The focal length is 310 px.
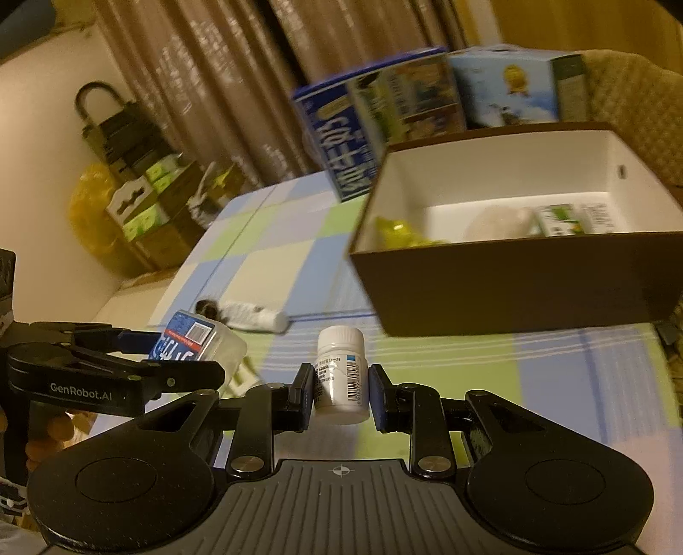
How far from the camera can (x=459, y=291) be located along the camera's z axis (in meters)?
0.264

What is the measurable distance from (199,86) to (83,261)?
1.136m

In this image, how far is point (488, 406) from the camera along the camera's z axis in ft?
0.257

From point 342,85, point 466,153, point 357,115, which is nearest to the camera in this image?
point 466,153

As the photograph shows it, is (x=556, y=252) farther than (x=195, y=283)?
No

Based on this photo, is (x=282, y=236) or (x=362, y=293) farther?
(x=282, y=236)

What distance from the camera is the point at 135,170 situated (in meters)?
1.484

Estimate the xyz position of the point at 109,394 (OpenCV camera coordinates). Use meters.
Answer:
(-0.108, 0.046, 0.115)

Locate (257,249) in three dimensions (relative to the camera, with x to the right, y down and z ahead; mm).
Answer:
(-158, -85, 589)

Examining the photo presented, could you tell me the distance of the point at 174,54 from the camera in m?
1.181

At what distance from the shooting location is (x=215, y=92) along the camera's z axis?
1.372 m

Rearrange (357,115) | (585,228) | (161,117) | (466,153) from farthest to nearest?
(161,117) → (357,115) → (466,153) → (585,228)

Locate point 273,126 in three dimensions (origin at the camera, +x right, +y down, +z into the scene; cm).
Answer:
(-36.1, -89.5, 151.1)

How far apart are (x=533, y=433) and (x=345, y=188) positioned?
562 mm

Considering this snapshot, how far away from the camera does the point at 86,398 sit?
0.355 feet

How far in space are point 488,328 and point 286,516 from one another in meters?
0.291

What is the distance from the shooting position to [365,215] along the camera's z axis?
0.317 meters

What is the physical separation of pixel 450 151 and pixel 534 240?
0.251 meters

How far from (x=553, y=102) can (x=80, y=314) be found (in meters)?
2.018

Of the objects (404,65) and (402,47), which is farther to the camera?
(402,47)

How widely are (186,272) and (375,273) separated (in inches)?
20.78

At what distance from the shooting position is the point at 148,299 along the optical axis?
4.135 ft

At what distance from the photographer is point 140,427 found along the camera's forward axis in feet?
0.208
